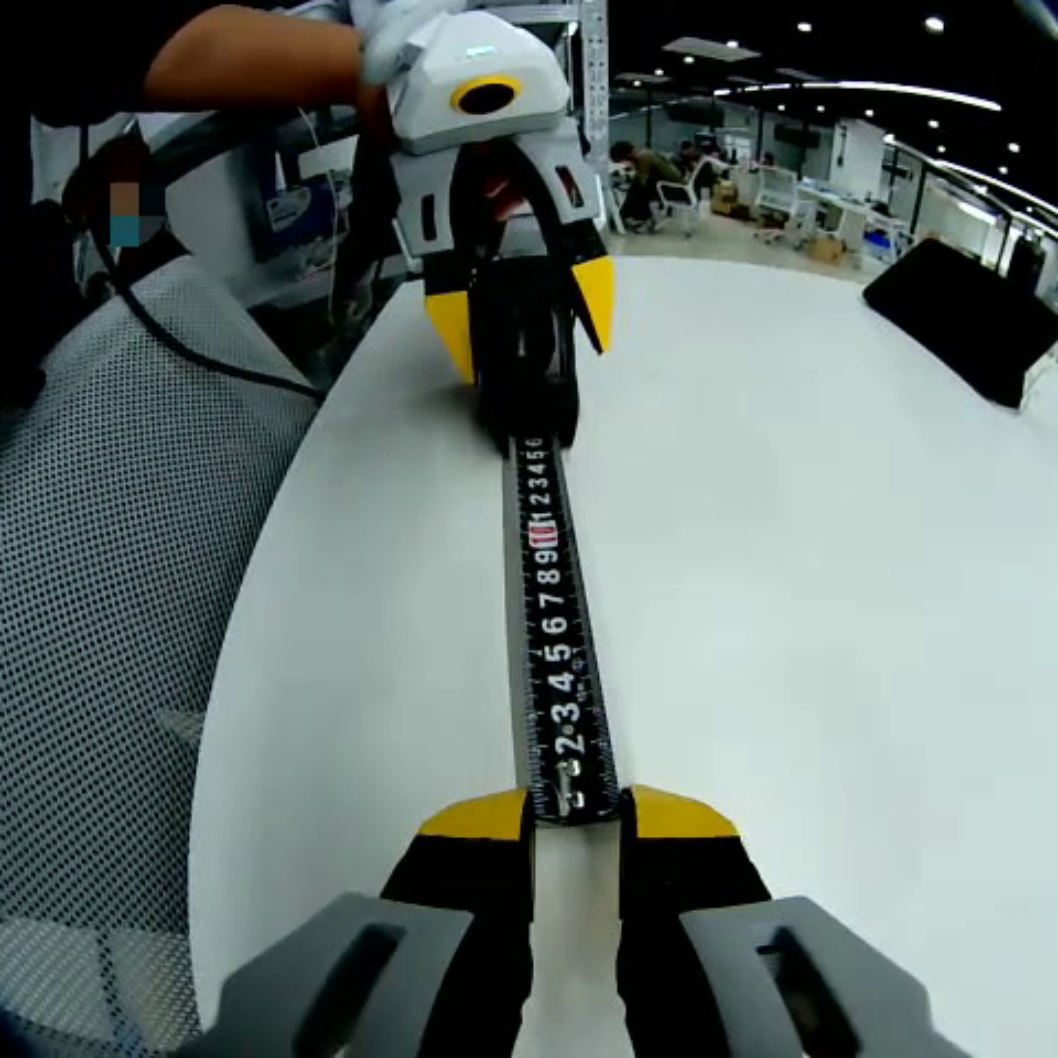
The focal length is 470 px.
Edge to edge, the tape measure @ (576, 787) spans 1.0 inches.
